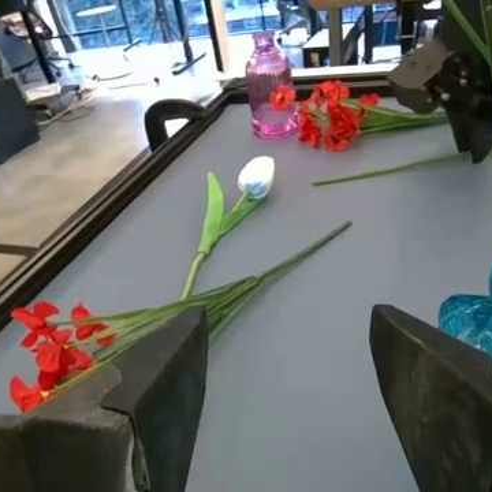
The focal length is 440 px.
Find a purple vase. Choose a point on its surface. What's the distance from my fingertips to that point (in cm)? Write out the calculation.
Where the fingertips would meet: pixel (288, 327), depth ≈ 11.0 cm
Purple vase: pixel (268, 67), depth ≈ 56.1 cm
Forward = object depth − fingertip depth = 56.1 − 11.0 = 45.1 cm
Right of the fingertips ≈ 1.6 cm
Down from the fingertips ≈ -25.1 cm
Total distance = √(forward² + right² + down²) = √(45.1² + 1.6² + (-25.1)²) = 51.6 cm
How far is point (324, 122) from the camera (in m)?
0.554
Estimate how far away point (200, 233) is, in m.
0.434
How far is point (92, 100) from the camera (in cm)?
438.0
